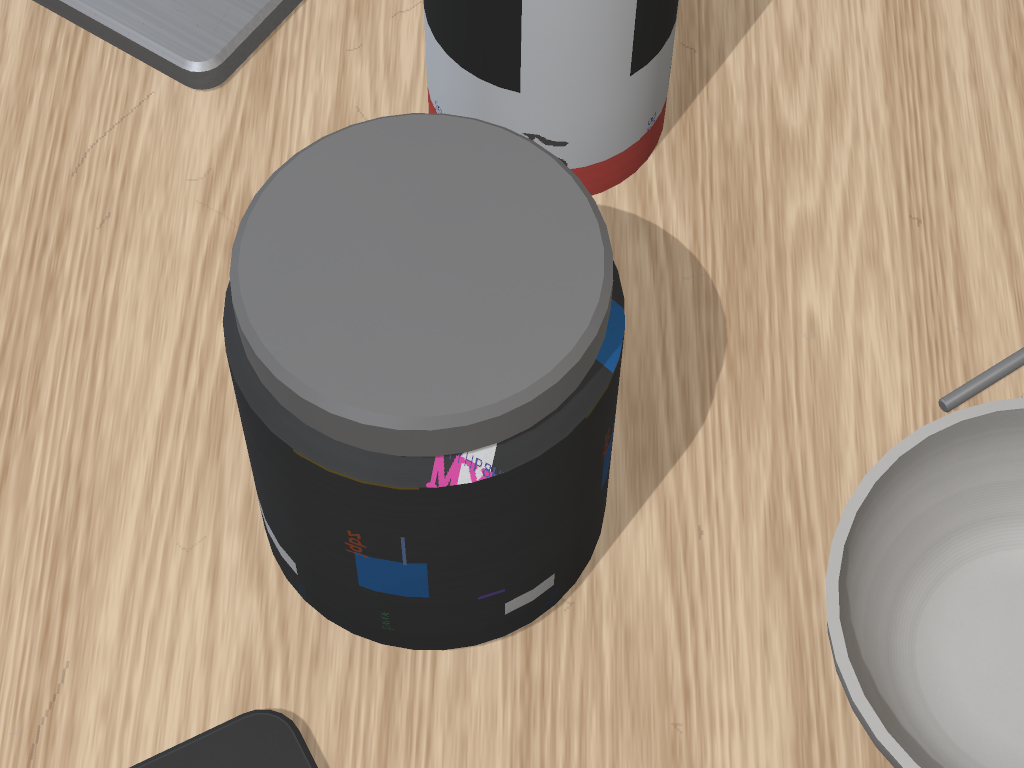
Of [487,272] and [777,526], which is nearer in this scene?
[487,272]

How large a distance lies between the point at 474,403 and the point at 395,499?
3.2cm

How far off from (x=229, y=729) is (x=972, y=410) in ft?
0.645

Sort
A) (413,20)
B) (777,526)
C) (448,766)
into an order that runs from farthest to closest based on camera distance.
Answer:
(413,20) → (777,526) → (448,766)

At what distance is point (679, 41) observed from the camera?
590mm

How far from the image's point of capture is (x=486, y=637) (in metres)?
0.480

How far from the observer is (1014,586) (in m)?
0.494

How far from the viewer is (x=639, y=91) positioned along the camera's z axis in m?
0.531

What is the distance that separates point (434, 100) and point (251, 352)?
167 mm

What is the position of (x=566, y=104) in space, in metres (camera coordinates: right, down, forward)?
(0.014, -0.074, 0.521)

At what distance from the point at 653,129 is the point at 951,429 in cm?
13.1

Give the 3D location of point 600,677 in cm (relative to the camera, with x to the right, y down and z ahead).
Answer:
(2.2, 7.2, 48.5)

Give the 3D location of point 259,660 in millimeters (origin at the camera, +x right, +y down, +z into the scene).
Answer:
(-62, 68, 486)

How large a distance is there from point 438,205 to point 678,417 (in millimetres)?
127

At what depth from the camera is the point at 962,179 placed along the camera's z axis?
0.564 meters

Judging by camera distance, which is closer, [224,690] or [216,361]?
[224,690]

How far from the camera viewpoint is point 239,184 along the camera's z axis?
1.841 feet

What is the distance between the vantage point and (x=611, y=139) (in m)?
0.541

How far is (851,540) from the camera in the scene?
473 millimetres

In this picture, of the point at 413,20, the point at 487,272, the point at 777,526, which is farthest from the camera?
the point at 413,20

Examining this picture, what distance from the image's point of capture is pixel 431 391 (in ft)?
1.304

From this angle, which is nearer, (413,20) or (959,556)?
(959,556)

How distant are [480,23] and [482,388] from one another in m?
0.139
